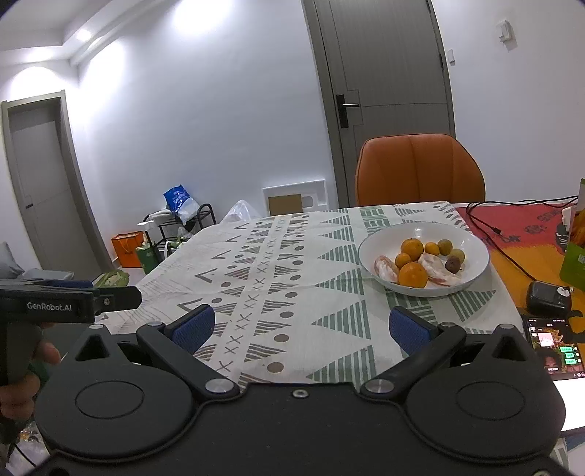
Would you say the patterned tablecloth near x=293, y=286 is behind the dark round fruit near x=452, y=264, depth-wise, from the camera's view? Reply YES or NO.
YES
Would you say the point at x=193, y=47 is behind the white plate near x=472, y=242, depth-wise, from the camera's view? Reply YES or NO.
YES
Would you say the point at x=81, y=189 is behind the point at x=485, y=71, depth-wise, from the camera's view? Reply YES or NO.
YES
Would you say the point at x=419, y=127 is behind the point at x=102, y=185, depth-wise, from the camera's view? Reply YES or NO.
NO
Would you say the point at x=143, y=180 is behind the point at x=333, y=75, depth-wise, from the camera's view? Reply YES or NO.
YES
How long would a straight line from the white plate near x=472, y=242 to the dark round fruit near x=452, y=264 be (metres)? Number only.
0.07
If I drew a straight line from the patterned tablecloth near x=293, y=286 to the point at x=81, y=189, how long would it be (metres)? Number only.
2.76
